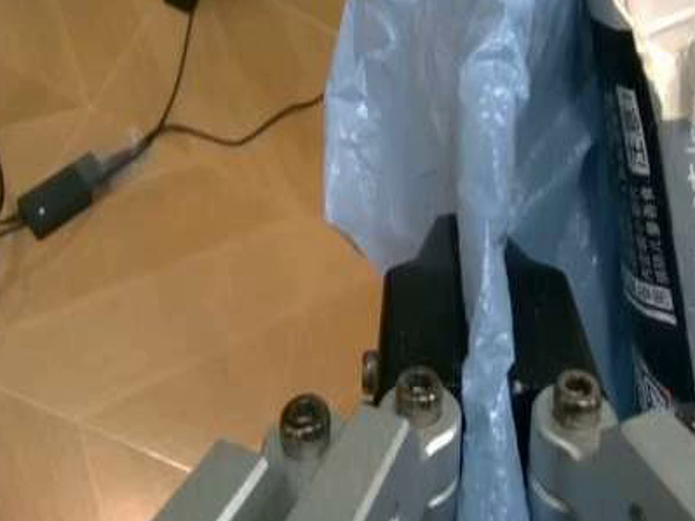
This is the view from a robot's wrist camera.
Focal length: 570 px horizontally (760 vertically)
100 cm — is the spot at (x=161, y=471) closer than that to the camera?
yes
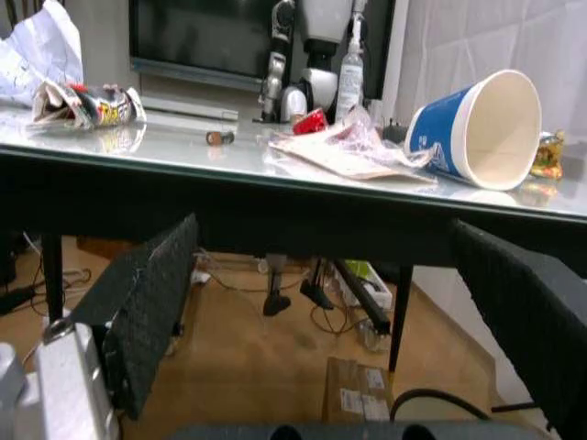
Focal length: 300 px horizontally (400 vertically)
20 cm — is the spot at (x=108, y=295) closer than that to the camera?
yes
